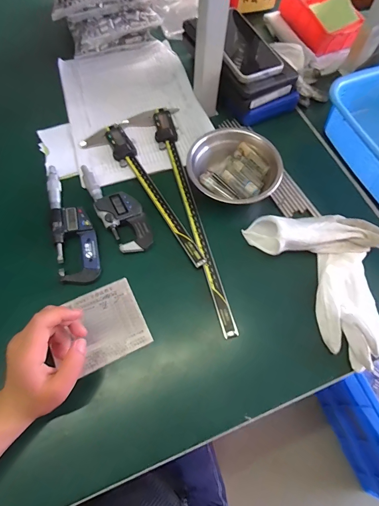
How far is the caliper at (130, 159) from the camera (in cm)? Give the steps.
Opposite edges: (98, 132), (205, 261)
Actual span ≈ 24.5 cm
Apparent span = sqrt((205 - 98)^2 + (261 - 132)^2) = 168 px
Focal length ≈ 320 px
Depth = focal length * actual span / apparent span = 320 * 24.5 / 168 = 46.7 cm
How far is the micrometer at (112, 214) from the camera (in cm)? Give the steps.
Opposite edges: (83, 165), (140, 252)
Actual span ≈ 14.6 cm
Apparent span = sqrt((140 - 83)^2 + (252 - 165)^2) = 104 px
Depth = focal length * actual span / apparent span = 320 * 14.6 / 104 = 44.9 cm
